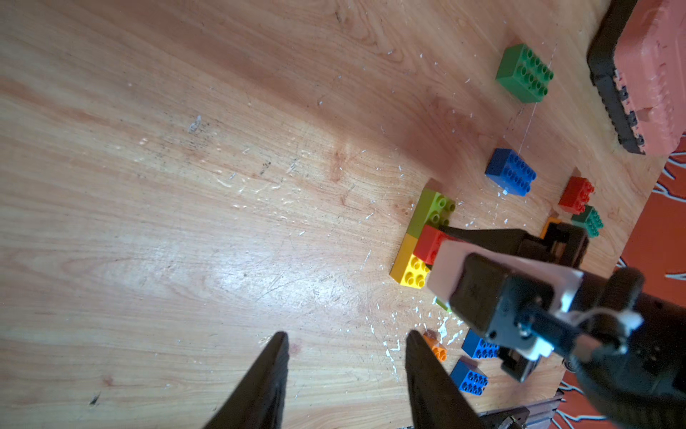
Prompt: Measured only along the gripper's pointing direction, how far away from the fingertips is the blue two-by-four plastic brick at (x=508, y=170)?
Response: 204mm.

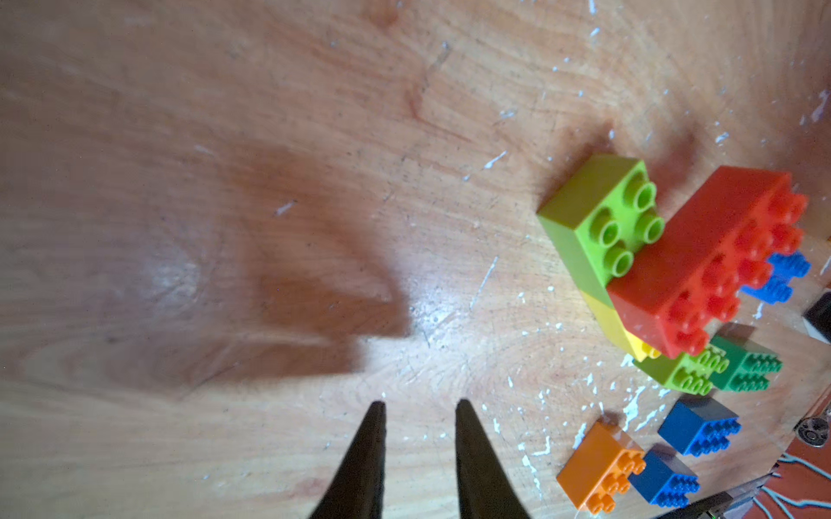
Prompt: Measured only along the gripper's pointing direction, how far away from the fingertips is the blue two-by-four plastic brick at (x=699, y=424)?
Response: 75mm.

